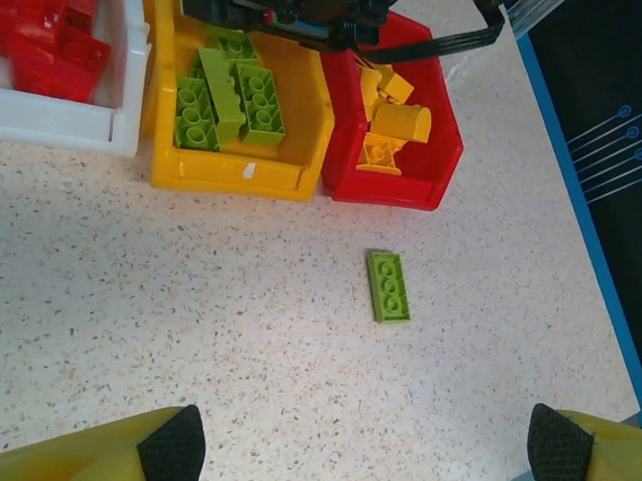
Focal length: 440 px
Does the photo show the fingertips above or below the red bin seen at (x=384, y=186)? below
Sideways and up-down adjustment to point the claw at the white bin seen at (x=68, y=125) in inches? left: 6.9 in / up: 1.3 in
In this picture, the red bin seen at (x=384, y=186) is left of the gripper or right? right
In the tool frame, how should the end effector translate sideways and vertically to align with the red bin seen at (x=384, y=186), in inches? right: 0.5 in / down: 1.5 in
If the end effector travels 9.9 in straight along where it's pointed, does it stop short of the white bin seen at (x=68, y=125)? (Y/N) N
